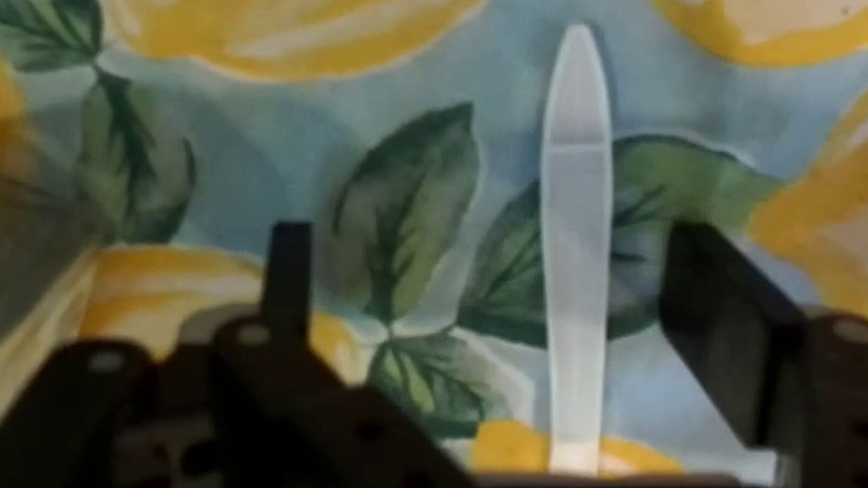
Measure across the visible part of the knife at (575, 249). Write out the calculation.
Actual size: about 1.2 cm
Opposite edges: (542, 249), (610, 249)
Apparent size = 610 - 542 = 68 px
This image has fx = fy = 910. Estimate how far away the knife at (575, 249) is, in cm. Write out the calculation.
Distance = focal length * actual size / apparent size = 910 * 1.2 / 68 = 16.1 cm
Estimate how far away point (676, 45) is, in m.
0.152
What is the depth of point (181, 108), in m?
0.164
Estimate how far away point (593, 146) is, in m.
0.158
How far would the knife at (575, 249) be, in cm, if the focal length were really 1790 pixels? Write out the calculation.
Distance = focal length * actual size / apparent size = 1790 * 1.2 / 68 = 31.6 cm
